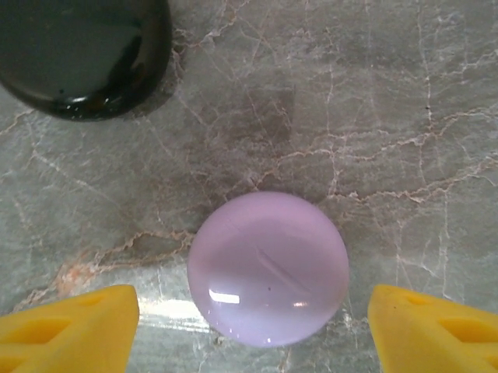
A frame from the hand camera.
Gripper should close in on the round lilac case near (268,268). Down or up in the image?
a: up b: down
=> a: up
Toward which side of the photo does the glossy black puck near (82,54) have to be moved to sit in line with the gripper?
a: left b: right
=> b: right
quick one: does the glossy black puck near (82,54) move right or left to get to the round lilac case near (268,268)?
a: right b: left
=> a: right
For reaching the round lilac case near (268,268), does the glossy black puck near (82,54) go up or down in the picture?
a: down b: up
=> a: down
